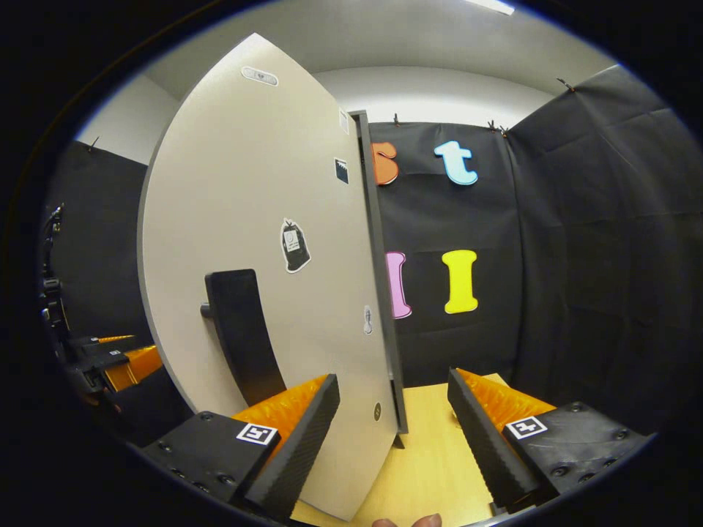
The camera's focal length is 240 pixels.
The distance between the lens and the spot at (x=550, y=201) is 569 millimeters.
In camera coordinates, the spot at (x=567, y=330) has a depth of 496 millimeters.
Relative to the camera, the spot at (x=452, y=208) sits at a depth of 812 millimeters.
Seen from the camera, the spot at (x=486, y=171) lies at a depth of 788 millimeters.
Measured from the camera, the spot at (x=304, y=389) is 115 millimeters away.
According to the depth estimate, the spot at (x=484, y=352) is 799 millimeters from the camera.
